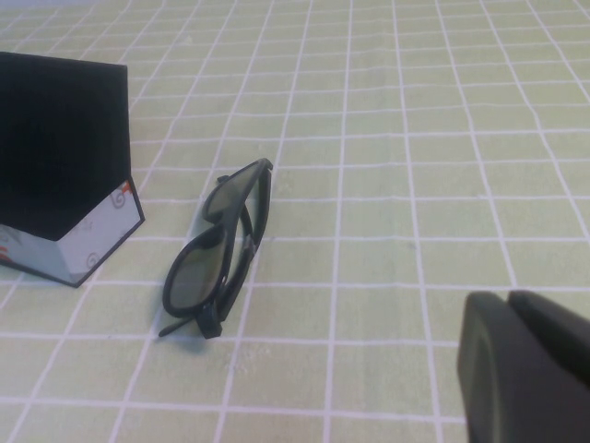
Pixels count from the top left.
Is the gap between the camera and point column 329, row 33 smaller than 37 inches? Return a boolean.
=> true
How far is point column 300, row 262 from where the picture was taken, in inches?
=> ~13.6 inches
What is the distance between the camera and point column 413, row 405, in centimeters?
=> ~26.7 centimeters
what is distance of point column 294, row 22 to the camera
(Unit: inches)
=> ~25.8 inches
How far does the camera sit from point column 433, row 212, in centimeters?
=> ~37.2 centimeters
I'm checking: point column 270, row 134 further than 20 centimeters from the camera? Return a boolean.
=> true
